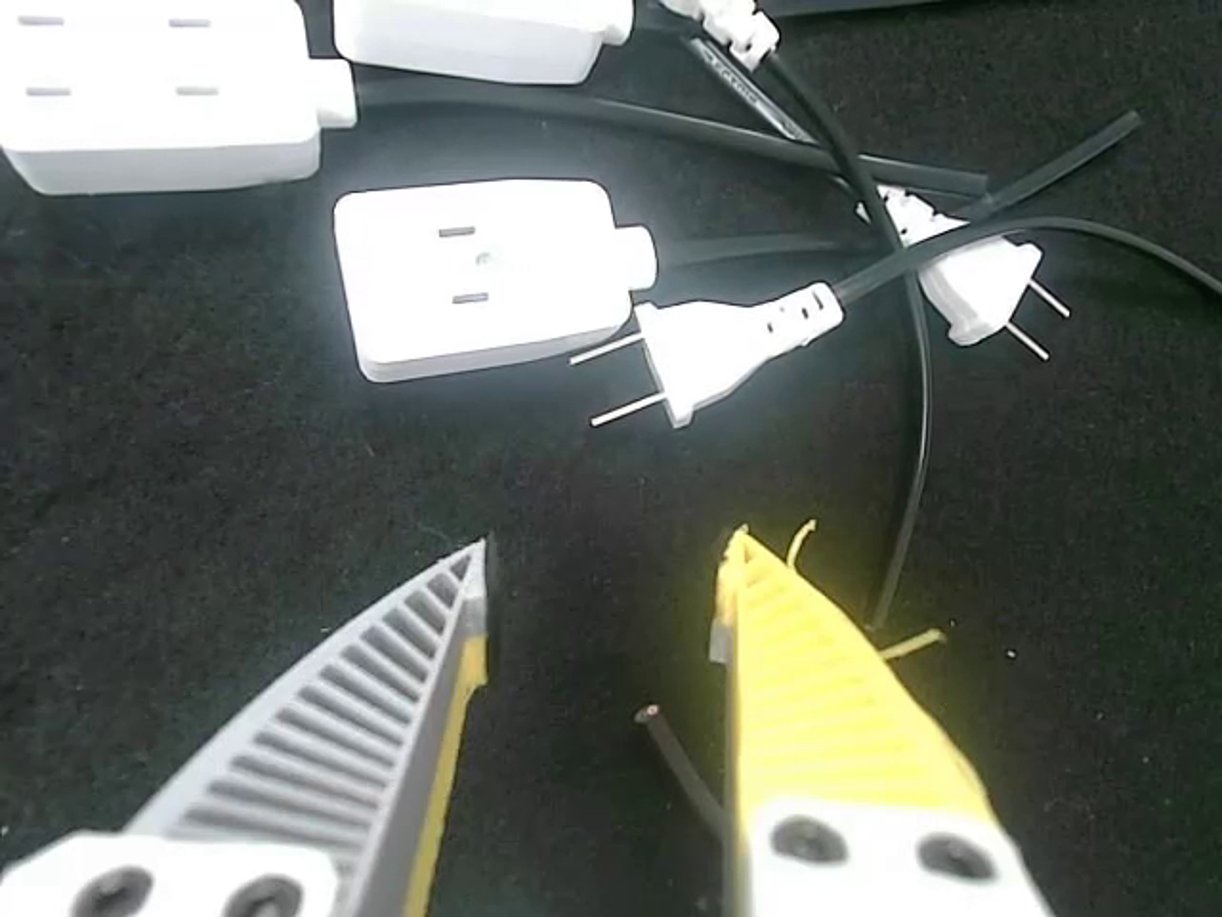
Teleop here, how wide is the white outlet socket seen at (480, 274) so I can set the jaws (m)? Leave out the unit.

0.032

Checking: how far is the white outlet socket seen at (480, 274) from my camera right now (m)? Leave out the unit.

0.150

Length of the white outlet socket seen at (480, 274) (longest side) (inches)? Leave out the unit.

2.2

